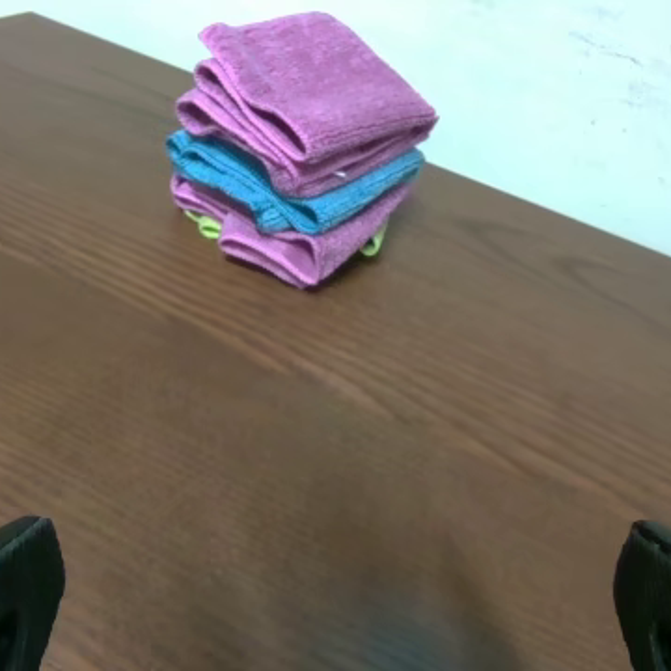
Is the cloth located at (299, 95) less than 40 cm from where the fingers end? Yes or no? yes
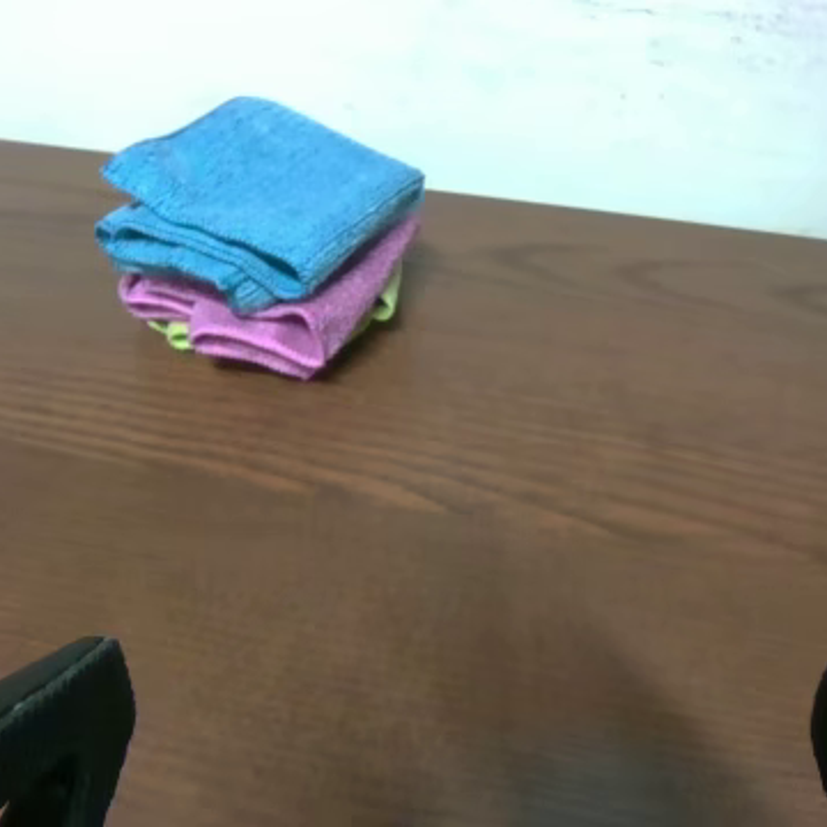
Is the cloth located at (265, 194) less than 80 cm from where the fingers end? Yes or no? yes
